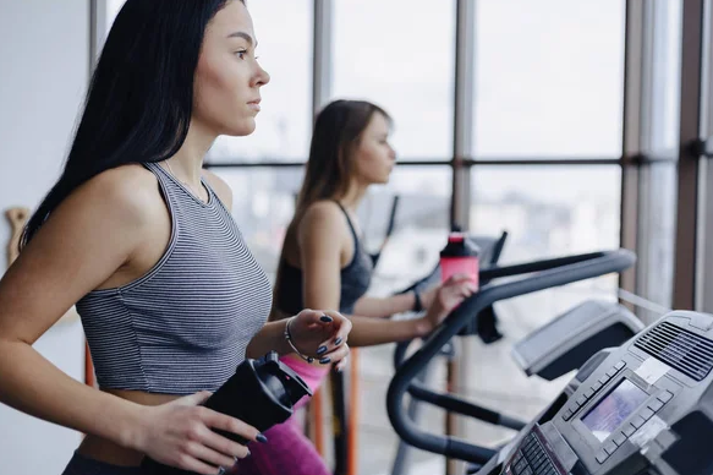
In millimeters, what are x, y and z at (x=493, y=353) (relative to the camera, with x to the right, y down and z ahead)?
(652, 550, 3665)

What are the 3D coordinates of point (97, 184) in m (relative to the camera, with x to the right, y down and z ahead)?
(-0.34, -0.07, 1.02)

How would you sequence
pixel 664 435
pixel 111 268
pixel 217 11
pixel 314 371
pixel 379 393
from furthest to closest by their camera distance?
pixel 379 393 → pixel 314 371 → pixel 217 11 → pixel 111 268 → pixel 664 435

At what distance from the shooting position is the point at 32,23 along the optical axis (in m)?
2.79

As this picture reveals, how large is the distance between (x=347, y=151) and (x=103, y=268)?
52.2 inches

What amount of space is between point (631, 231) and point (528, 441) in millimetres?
2207

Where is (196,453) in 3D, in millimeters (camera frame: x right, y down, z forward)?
(-194, 262, 935)

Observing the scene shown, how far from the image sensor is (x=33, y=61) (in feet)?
9.13

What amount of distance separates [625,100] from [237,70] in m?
2.33

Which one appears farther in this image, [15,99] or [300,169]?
[300,169]

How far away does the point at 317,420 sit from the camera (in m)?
3.66

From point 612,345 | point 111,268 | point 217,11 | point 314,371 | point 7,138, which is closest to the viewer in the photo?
point 111,268

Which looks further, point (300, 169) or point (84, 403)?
point (300, 169)

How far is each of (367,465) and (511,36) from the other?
233 centimetres

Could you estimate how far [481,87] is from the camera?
11.3ft

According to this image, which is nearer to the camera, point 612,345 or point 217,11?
point 217,11

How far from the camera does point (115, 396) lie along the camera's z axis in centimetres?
102

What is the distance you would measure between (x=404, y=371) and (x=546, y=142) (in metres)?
1.91

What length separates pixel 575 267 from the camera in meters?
1.68

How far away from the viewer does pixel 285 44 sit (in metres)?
3.85

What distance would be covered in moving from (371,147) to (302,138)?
1.65m

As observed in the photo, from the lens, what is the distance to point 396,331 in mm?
2011

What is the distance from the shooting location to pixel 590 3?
3.26 metres
